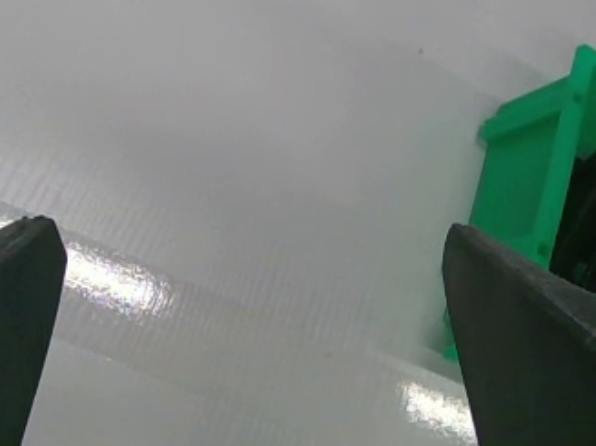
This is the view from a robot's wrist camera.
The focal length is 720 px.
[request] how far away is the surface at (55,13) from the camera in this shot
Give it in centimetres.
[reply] about 34.6 cm
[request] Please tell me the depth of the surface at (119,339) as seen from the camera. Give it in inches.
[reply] about 13.2 in
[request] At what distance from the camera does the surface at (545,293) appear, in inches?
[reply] about 4.0 in
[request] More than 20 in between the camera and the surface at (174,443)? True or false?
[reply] false
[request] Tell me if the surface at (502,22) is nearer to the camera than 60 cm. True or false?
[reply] true
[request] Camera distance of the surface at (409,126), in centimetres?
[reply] about 42.4 cm
